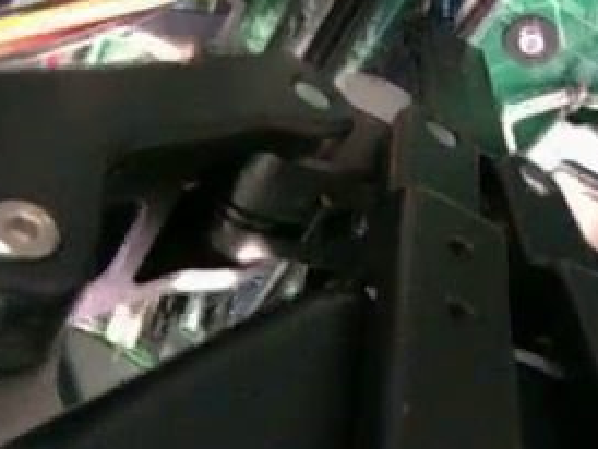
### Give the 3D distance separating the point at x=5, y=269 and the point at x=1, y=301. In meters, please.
0.003 m

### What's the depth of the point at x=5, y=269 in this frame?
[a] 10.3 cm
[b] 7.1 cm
[b]

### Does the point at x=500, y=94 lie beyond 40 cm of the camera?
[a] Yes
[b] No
[b]

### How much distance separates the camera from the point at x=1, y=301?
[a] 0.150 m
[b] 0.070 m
[b]

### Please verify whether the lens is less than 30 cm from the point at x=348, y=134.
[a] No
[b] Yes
[b]

